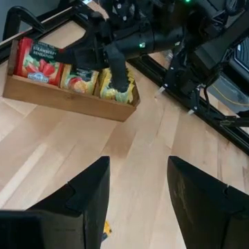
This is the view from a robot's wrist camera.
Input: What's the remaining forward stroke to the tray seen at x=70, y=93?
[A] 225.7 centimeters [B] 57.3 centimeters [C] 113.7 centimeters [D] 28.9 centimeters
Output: D
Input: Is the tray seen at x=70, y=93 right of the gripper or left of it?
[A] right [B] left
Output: B
